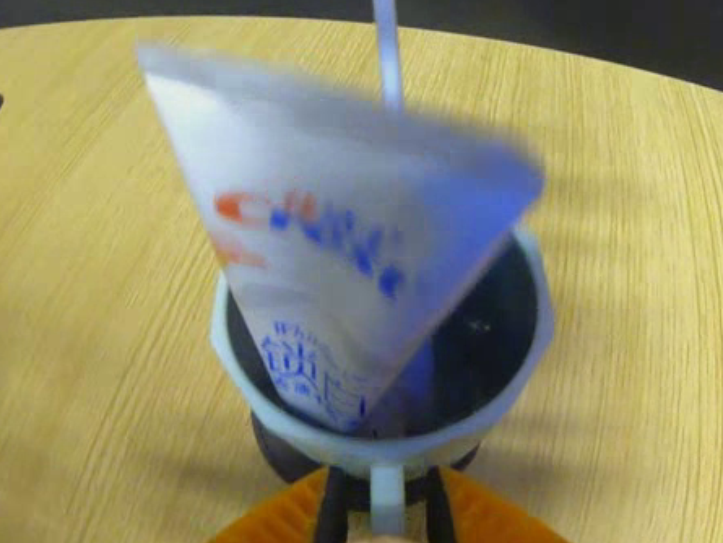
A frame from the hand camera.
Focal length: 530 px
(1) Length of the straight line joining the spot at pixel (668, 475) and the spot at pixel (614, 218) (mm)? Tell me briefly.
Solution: Around 157mm, point to point.
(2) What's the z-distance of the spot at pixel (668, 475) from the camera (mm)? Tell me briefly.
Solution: The spot at pixel (668, 475) sits about 193mm away.
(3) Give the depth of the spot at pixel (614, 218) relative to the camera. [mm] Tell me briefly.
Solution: It's 263mm away.
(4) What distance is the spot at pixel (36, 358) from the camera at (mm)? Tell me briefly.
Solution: I'd say 244mm.
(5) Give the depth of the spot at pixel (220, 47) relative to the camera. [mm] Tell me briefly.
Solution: The camera is 362mm from the spot at pixel (220, 47).
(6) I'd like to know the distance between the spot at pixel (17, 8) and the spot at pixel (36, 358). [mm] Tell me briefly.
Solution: Somewhere around 437mm.
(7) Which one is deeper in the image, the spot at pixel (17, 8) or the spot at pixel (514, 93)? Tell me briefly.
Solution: That would be the spot at pixel (17, 8).
